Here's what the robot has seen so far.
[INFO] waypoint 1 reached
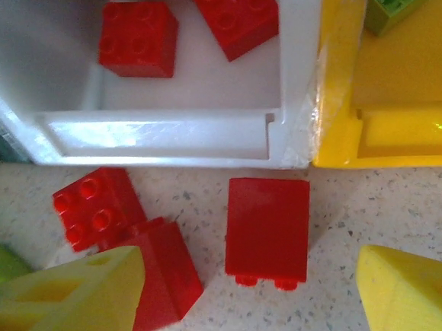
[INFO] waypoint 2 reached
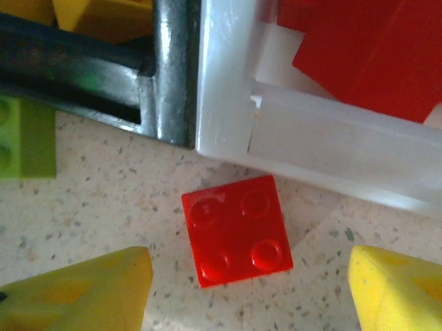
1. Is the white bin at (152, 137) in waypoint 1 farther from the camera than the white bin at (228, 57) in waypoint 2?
yes
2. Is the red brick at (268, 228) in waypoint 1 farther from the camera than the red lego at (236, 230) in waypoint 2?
yes
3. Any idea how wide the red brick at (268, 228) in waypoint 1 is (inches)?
1.2
